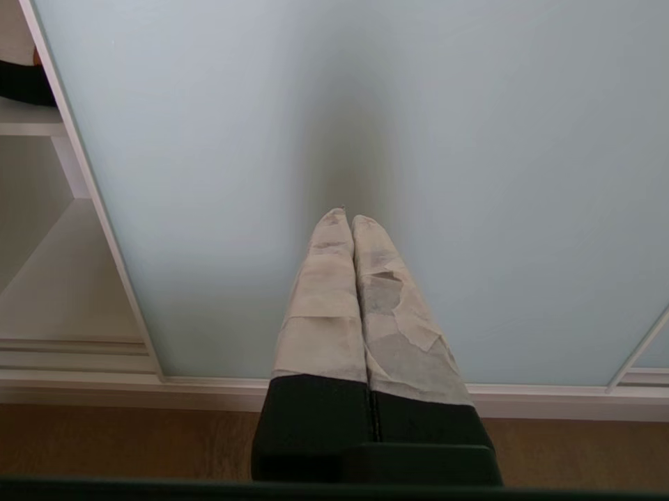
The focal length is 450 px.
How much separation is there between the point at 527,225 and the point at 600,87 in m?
0.181

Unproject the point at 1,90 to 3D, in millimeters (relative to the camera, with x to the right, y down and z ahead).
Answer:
(-448, -216, 571)

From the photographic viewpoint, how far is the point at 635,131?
520mm

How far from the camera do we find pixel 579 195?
0.571m

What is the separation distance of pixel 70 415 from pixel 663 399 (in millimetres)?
1105

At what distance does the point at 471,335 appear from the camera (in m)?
0.737

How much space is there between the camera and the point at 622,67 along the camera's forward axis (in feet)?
1.563

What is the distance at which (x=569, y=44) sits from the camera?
0.460 meters

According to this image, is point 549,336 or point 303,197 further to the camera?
point 549,336

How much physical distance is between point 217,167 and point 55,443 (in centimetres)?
64.1

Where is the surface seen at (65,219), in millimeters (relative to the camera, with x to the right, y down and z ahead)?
(-679, -78, 1085)

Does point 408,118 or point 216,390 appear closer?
point 408,118

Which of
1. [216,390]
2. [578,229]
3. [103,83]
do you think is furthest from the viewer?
[216,390]

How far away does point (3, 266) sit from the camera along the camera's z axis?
2.944 feet

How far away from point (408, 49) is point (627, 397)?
0.751 metres

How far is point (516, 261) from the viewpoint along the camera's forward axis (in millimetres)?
637

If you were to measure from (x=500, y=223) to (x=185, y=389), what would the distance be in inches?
24.11

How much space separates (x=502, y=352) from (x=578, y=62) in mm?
469

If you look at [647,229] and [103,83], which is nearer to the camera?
[103,83]

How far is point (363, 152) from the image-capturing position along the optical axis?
0.530m

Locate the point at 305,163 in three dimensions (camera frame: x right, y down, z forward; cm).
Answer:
(-3.5, -10.4, 53.7)

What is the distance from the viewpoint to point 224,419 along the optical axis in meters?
0.856

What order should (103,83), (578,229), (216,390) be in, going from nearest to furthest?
(103,83) → (578,229) → (216,390)
